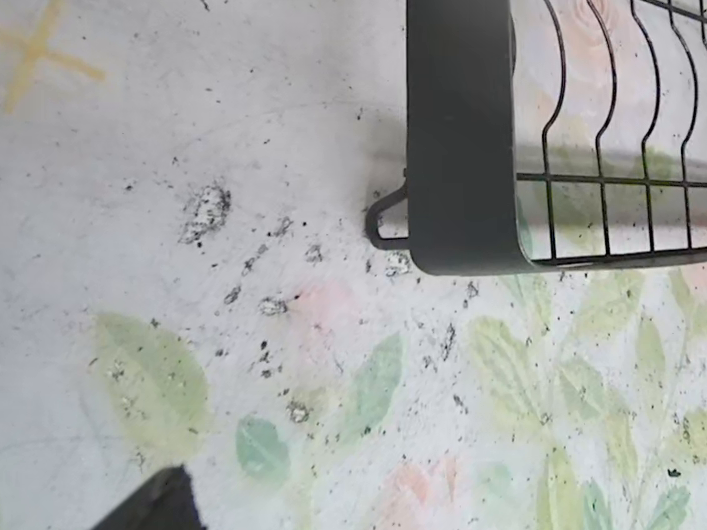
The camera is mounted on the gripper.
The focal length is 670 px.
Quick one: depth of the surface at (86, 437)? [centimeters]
Estimated at 20.6 centimeters.
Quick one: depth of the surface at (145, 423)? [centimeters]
Estimated at 21.3 centimeters.
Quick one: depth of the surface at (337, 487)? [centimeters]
Estimated at 24.3 centimeters.
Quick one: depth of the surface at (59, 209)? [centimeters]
Estimated at 20.0 centimeters.
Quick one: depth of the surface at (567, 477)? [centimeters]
Estimated at 30.1 centimeters.
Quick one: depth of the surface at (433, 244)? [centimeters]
Estimated at 21.3 centimeters.
